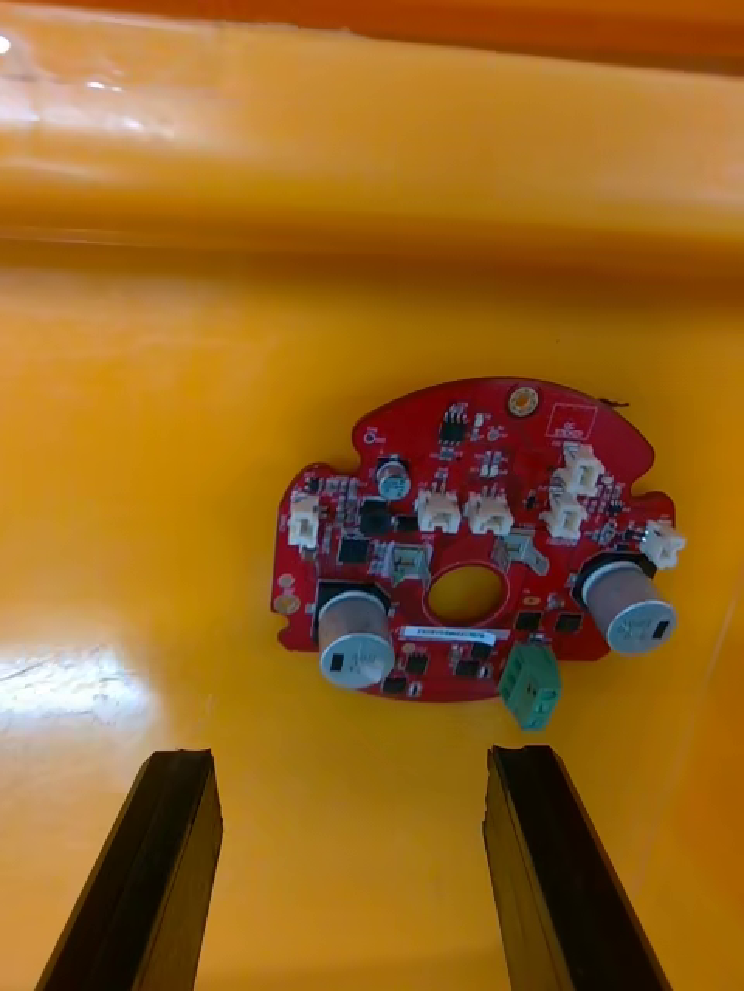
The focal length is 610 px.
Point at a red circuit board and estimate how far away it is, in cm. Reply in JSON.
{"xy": [489, 442], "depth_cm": 12.6}
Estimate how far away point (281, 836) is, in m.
0.178
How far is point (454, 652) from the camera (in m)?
0.153
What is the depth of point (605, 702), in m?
0.173
